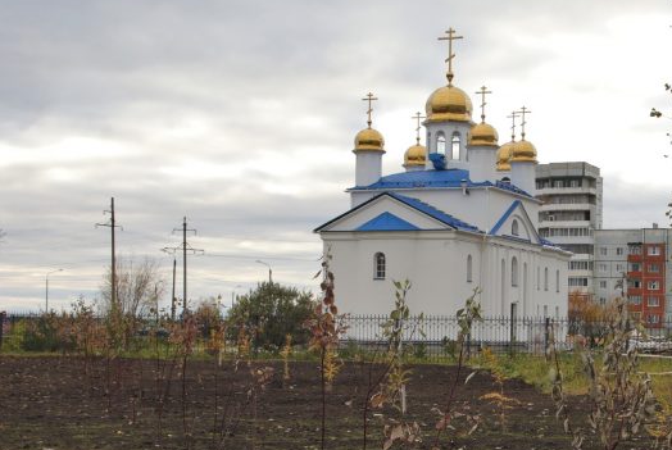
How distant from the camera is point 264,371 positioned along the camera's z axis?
29.1 feet

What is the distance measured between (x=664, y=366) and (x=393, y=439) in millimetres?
23308

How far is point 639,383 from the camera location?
360 centimetres

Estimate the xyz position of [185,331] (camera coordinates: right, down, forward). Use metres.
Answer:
(-1.68, 1.19, 12.40)

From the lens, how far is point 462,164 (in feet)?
154

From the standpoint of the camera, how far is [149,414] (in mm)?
14326

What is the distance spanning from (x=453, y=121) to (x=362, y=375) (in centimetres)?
2564

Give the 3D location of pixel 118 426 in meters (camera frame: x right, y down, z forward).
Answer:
(-2.51, 2.33, 12.84)

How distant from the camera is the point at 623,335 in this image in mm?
3614

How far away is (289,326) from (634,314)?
2910cm

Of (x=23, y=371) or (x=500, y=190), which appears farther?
(x=500, y=190)

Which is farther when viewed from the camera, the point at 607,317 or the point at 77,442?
the point at 77,442

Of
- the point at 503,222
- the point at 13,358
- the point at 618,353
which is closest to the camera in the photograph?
the point at 618,353

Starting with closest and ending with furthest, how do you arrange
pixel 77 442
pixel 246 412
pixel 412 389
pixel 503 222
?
pixel 77 442 < pixel 246 412 < pixel 412 389 < pixel 503 222

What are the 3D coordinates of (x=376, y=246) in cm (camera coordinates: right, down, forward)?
(152, 82, 4140)

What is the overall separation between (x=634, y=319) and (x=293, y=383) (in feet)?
57.7

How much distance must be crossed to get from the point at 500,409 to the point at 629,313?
39.8 feet

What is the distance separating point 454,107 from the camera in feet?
152

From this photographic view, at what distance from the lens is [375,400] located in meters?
5.45

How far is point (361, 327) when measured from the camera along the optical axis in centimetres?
3927

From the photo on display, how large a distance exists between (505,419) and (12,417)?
6.22 m

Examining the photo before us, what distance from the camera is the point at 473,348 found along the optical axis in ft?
118

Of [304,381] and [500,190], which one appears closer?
[304,381]
